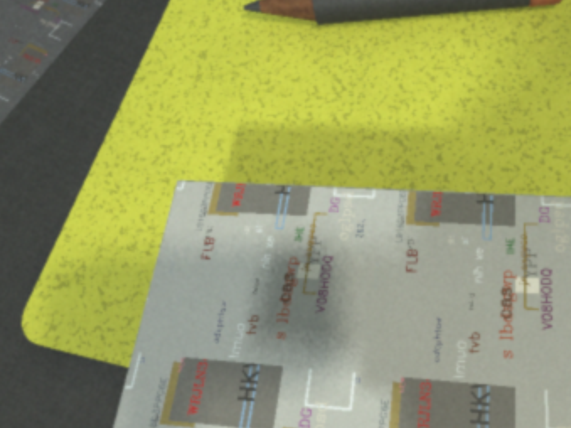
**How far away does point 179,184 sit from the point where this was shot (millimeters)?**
About 188 mm from the camera.

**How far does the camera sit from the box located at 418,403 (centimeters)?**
14.5 cm or so.

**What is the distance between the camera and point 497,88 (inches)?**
I'd say 8.4 in.

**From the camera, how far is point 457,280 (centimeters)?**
I'd estimate 15.5 cm.

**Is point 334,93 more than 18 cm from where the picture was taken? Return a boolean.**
true

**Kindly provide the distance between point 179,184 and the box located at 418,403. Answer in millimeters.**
It's about 96 mm.

